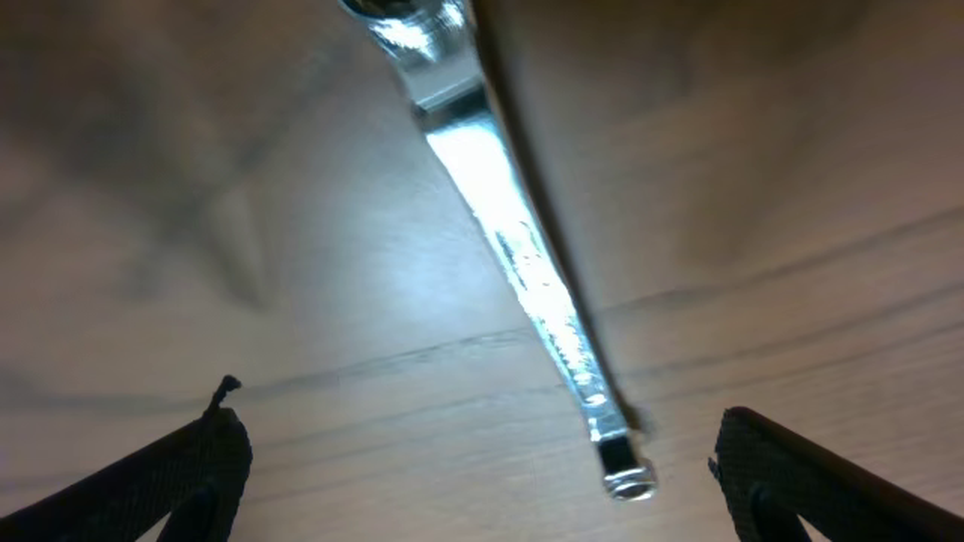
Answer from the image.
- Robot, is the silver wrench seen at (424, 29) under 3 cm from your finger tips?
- no
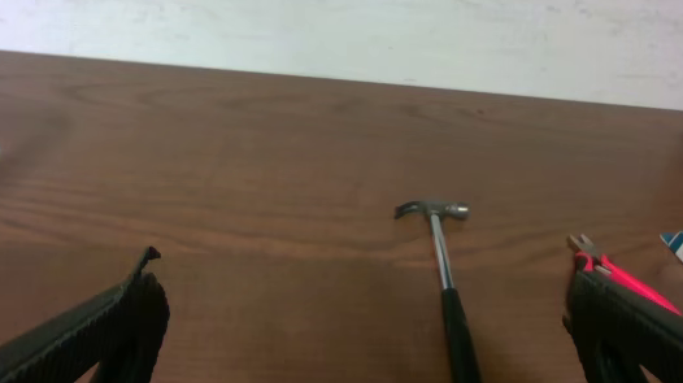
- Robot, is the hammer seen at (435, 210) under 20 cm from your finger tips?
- no
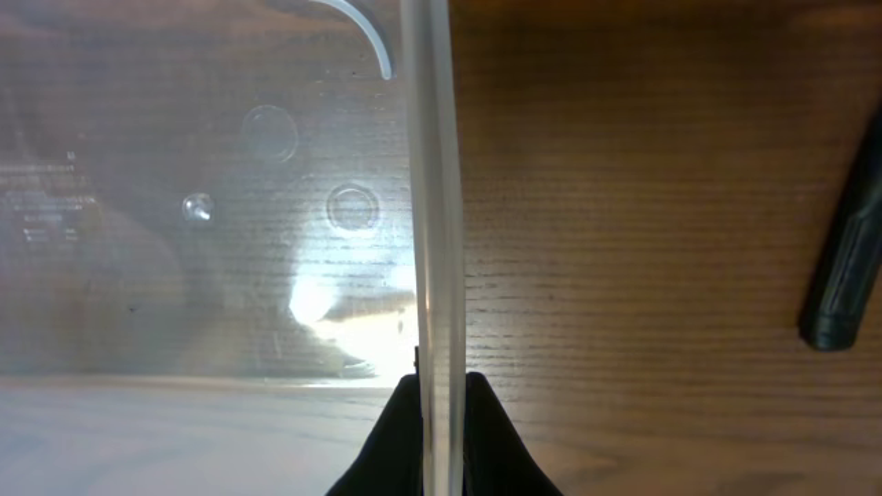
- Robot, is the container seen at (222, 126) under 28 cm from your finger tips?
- yes
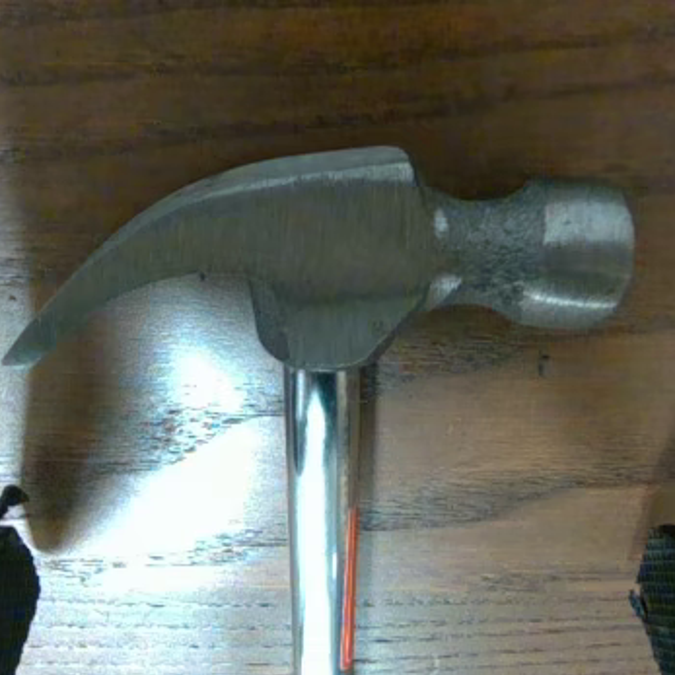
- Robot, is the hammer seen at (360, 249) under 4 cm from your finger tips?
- no
